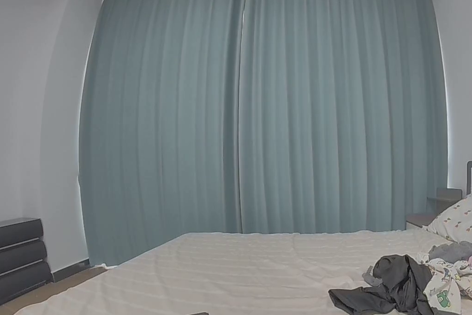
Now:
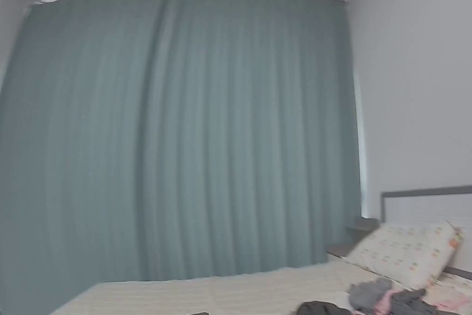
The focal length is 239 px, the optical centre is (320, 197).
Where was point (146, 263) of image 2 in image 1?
[233, 218]
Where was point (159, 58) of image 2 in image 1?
[241, 29]
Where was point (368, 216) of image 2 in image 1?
[452, 186]
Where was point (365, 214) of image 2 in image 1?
[449, 184]
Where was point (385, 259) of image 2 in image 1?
[468, 229]
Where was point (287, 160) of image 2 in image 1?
[370, 125]
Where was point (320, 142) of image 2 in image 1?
[405, 107]
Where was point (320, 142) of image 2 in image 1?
[404, 106]
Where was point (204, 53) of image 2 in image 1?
[284, 21]
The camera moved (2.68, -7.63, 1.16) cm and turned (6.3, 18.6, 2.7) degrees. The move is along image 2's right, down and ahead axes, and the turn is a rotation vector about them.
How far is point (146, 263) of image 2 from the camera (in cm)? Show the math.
Same point in image 1: (233, 218)
Lens distortion: too large to triangulate
Depth by eye ~ 141.5 cm
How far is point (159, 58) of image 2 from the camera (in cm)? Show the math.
Same point in image 1: (241, 29)
Lens distortion: too large to triangulate
Depth by eye ~ 147.4 cm
